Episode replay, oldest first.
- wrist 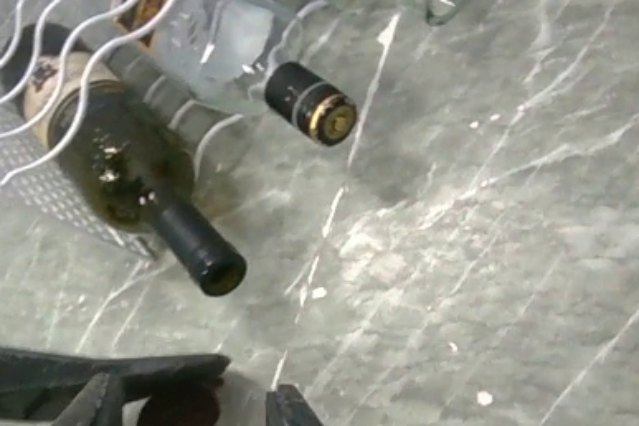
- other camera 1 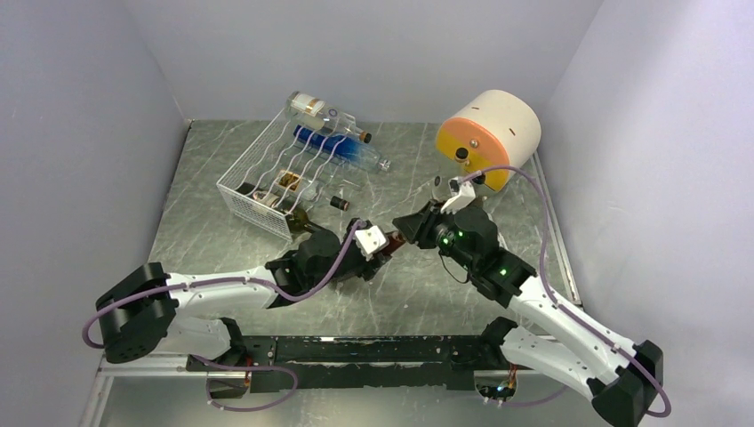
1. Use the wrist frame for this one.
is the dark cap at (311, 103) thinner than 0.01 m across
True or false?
false
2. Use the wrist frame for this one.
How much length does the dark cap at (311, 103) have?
Measured end to end, the dark cap at (311, 103) is approximately 0.052 m.
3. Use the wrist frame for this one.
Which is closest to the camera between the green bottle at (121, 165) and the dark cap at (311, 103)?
Out of the green bottle at (121, 165) and the dark cap at (311, 103), closest to the camera is the dark cap.
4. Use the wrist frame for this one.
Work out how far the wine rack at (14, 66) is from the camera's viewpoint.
The camera is separated from the wine rack at (14, 66) by 0.520 m.
